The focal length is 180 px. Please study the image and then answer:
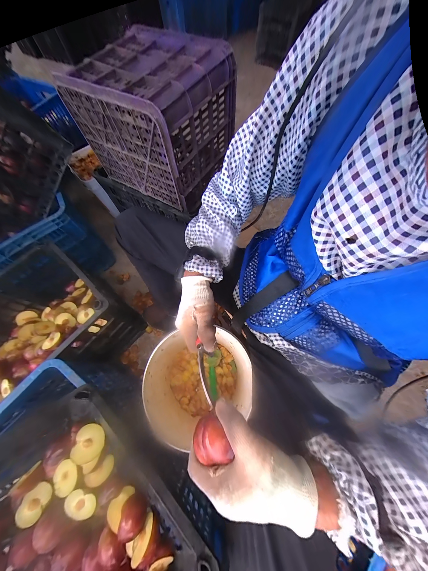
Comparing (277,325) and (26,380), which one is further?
(26,380)

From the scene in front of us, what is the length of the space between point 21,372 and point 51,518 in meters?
0.348

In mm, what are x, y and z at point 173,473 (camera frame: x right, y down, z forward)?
(-92, 424, 412)

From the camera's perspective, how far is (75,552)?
31.9 cm

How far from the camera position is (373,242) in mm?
115

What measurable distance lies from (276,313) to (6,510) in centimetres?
62.3

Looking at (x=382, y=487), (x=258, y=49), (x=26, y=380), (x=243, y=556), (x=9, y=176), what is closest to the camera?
(x=382, y=487)

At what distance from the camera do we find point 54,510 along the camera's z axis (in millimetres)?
335

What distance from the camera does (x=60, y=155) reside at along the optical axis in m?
0.552

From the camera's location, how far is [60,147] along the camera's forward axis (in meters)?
0.538

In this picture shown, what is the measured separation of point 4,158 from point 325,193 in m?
0.784

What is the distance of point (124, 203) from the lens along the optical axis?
0.781m

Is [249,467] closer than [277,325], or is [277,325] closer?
[249,467]

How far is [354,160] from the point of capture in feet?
0.372

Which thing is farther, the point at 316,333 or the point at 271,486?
the point at 316,333

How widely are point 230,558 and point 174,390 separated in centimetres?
39.0

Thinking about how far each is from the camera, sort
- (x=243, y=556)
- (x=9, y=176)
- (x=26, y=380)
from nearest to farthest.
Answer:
(x=243, y=556) → (x=26, y=380) → (x=9, y=176)

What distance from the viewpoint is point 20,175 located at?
52.3 cm

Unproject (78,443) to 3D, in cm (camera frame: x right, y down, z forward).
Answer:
(-24.0, 28.0, 32.4)

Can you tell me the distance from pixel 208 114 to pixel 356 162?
557 mm

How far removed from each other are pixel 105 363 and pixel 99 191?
72.8cm

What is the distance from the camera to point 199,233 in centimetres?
33.2

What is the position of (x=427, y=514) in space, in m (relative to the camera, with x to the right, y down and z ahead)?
(0.181, 0.194, 0.155)
